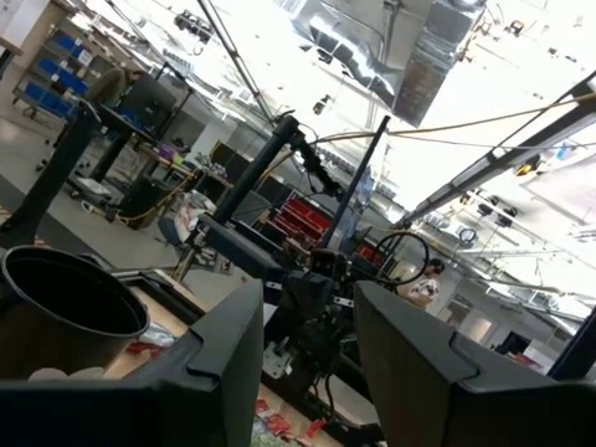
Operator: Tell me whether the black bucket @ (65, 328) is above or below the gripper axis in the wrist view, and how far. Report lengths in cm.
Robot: down by 12.9
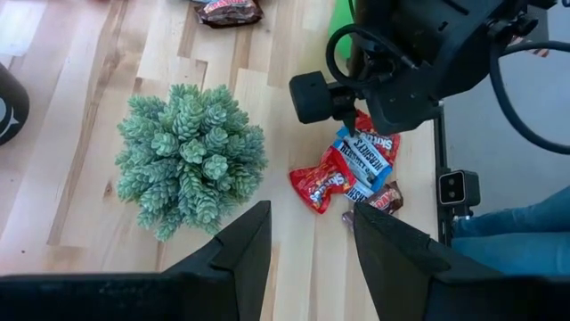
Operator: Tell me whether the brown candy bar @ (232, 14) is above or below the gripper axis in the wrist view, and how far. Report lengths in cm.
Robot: up by 11.6
